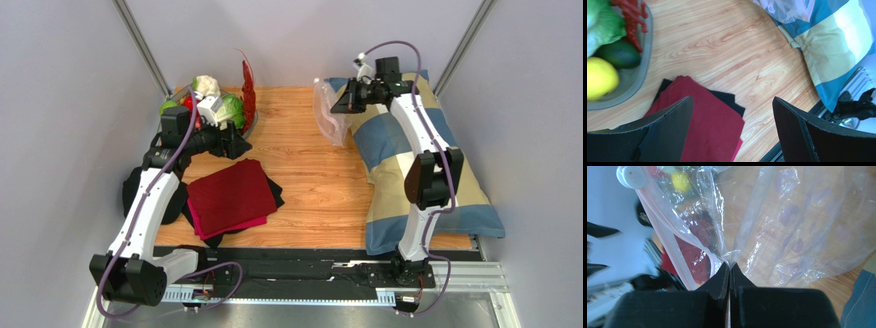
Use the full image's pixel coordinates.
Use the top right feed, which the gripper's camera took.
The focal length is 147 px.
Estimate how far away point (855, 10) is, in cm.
47.7
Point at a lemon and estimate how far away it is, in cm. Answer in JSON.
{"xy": [599, 79], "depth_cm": 25.9}
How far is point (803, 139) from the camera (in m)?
0.084
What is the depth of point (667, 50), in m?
0.377
